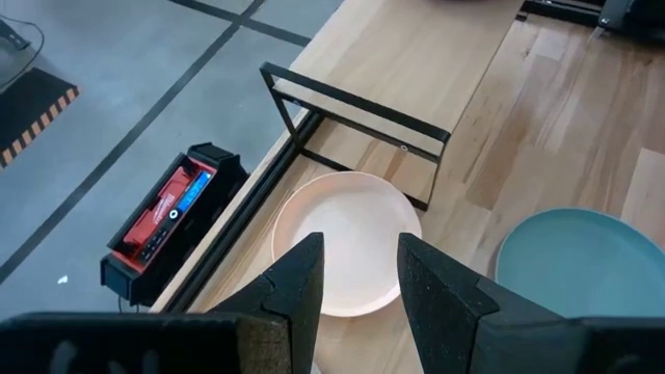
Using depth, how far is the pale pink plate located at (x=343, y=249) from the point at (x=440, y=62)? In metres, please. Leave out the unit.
0.247

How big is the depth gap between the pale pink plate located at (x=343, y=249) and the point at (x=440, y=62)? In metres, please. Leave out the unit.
0.074

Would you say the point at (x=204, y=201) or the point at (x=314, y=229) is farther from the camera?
point at (x=204, y=201)

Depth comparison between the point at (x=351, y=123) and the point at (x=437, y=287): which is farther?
point at (x=351, y=123)

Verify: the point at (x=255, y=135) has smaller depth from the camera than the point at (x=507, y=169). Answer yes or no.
No.

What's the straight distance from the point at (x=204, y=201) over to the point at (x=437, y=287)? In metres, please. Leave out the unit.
1.082

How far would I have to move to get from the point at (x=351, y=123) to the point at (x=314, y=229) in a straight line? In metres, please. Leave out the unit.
0.168

